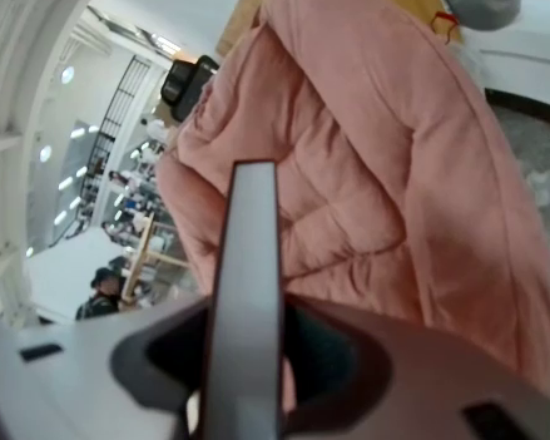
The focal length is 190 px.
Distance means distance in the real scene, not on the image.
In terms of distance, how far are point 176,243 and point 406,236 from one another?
3093 millimetres

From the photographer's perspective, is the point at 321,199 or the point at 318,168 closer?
the point at 318,168

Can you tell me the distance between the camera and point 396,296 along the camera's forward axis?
1.040 feet

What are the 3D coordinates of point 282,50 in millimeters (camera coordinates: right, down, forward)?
(21, -274, 240)

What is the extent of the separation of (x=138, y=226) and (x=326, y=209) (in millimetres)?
2468

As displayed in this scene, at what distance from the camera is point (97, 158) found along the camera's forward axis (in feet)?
12.580

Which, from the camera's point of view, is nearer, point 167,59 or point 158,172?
point 158,172

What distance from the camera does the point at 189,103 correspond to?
107.1cm

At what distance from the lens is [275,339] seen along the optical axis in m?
0.078

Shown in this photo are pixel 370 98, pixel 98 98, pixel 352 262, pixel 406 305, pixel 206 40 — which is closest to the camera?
pixel 370 98

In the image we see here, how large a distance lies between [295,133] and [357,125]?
123 millimetres

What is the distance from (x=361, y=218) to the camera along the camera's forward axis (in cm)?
34.8

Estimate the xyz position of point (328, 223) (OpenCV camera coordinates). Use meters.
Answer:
(0.118, 0.009, 0.410)

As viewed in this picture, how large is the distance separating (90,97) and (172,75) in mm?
5440

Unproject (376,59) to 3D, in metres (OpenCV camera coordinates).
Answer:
(0.114, -0.165, 0.149)

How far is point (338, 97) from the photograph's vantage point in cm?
23.1

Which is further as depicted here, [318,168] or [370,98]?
[318,168]

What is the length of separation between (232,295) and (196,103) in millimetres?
1393

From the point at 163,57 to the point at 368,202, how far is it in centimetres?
611.4

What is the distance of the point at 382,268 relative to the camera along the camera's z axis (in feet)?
1.163

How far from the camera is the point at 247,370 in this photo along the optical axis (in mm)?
69

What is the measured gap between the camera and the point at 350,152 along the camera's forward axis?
300mm

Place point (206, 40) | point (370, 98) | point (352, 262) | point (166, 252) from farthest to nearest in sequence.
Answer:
point (166, 252) → point (206, 40) → point (352, 262) → point (370, 98)
